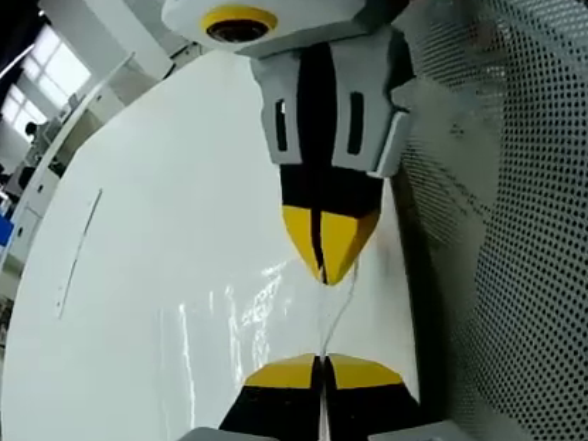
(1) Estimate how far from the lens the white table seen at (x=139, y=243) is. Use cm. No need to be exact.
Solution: Roughly 38 cm from the viewpoint.
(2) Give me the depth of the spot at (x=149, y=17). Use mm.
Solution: Its depth is about 3651 mm.
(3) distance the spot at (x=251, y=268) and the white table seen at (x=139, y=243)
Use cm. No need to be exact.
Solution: I'd say 21 cm.
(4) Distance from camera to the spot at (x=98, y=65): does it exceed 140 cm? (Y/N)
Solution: Y
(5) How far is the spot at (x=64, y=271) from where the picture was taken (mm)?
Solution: About 496 mm.
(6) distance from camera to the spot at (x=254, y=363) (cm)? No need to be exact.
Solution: Approximately 21 cm.
